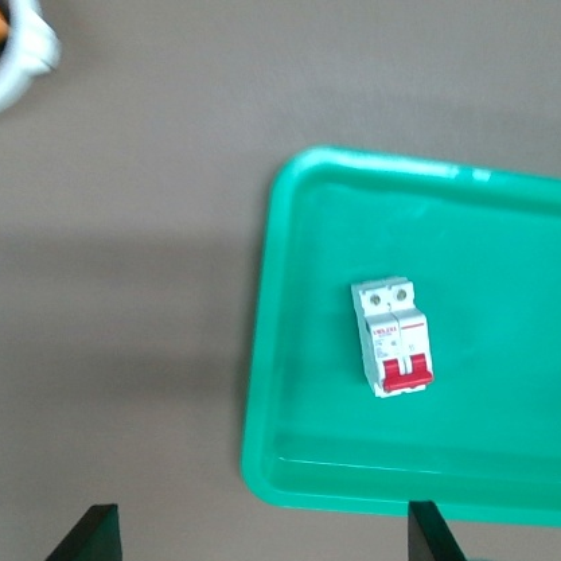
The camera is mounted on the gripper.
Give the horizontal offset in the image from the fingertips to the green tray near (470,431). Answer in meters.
Close to 0.151 m right.
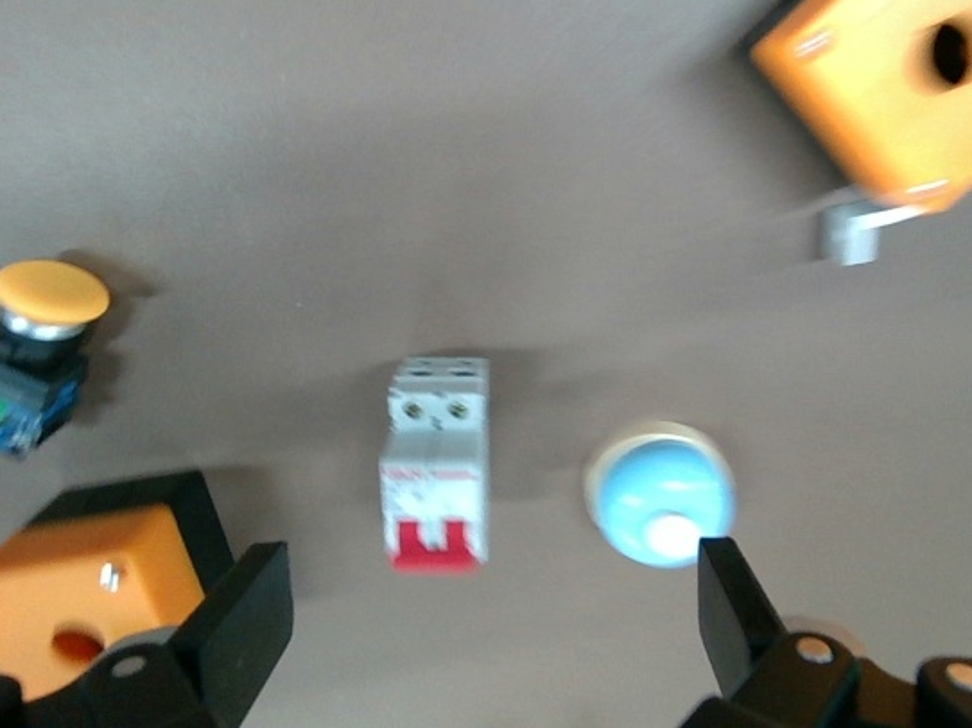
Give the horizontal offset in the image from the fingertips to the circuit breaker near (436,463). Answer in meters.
Close to 0.026 m left.
